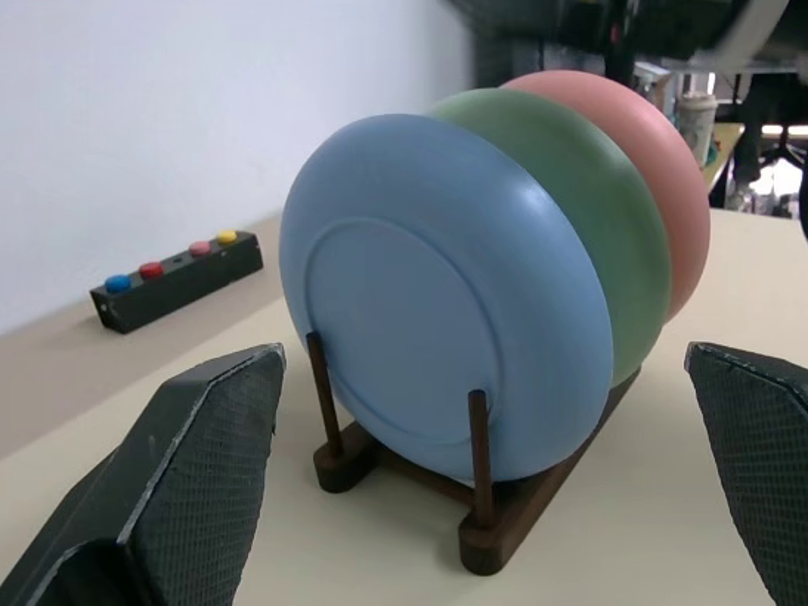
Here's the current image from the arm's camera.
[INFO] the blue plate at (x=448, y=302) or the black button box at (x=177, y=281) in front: blue plate
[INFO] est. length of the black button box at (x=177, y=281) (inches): 6.8
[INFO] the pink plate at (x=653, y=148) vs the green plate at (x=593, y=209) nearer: green plate
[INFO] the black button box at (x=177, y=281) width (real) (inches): 2.0
